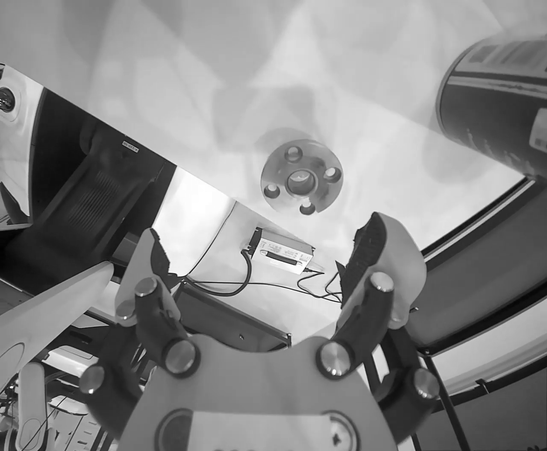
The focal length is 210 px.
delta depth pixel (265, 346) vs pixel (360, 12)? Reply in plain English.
119.7 centimetres more distance.
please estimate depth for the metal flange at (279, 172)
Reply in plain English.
Close to 14.0 centimetres.
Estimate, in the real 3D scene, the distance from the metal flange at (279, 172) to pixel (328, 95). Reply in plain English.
I'd say 5.8 centimetres.
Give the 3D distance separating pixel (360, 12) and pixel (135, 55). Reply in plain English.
Around 13.7 centimetres.
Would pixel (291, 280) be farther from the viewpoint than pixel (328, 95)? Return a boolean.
True
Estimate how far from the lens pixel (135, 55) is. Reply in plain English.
That's 12.2 centimetres.
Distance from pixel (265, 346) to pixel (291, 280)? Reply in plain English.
About 56.3 centimetres apart.
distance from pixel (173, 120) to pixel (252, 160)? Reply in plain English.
approx 6.3 centimetres
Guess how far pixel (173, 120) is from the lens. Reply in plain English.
I'd estimate 14.6 centimetres.
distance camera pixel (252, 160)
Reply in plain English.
15.8 centimetres.
